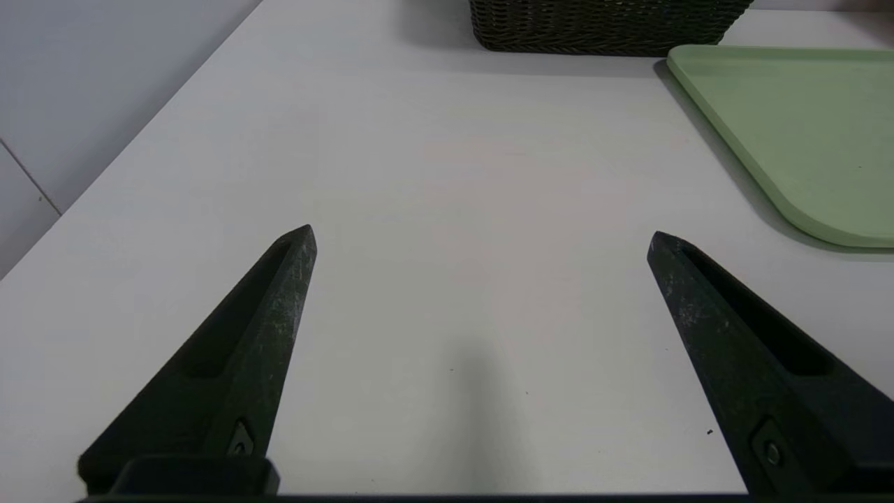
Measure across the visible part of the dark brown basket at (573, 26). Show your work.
Physical size ≈ 23.5 cm
Edges: (473, 27), (728, 27)
Size in pixels = 728 - 473 = 255 px
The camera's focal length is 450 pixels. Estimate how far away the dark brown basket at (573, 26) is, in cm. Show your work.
Depth = focal length * physical size / size in pixels = 450 * 23.5 / 255 = 41.5 cm
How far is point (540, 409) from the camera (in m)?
0.182
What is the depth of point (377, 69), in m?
0.404
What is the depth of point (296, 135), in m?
0.325
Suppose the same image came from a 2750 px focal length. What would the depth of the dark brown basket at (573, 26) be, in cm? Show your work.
Depth = focal length * physical size / size in pixels = 2750 * 23.5 / 255 = 253.4 cm
